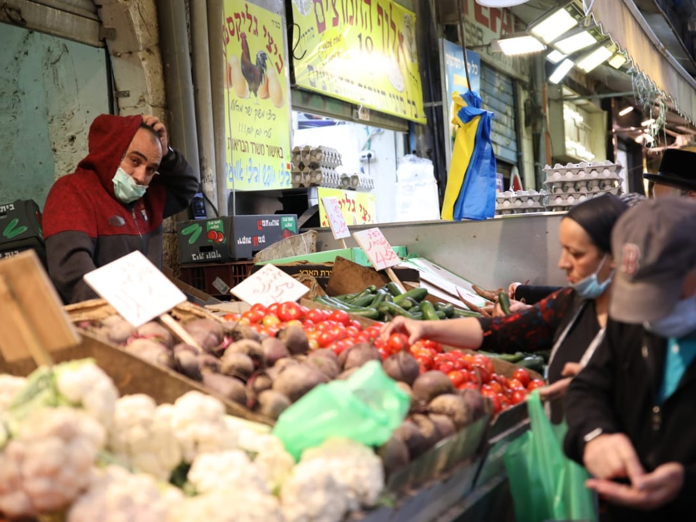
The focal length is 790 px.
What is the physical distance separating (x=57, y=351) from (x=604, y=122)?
1887cm

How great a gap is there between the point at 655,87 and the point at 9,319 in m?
9.08

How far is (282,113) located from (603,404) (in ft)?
20.4

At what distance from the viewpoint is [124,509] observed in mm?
1405

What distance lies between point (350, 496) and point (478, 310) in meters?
3.59

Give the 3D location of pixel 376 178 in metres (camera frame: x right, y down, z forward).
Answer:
(0.42, -1.24, 11.80)

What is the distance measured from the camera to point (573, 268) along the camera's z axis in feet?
8.40

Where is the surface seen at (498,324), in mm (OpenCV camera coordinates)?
(602, 254, 3171)

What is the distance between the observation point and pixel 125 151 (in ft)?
12.8

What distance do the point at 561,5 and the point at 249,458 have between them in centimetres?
776

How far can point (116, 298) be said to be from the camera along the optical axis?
2.47 meters

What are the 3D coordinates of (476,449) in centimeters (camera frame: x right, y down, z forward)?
(37, 54, 225)

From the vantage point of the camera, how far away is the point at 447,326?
3.20 m

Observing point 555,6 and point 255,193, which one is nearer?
point 255,193

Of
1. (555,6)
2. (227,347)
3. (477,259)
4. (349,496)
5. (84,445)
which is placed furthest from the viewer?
(555,6)

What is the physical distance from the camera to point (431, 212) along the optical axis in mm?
10970

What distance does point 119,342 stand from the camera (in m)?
2.43

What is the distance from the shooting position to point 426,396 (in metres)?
2.34

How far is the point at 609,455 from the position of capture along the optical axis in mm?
1809

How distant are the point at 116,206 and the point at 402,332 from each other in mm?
1754

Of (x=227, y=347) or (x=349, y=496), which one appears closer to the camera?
(x=349, y=496)

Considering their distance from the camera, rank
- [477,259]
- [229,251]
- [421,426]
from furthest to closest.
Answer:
[477,259] → [229,251] → [421,426]
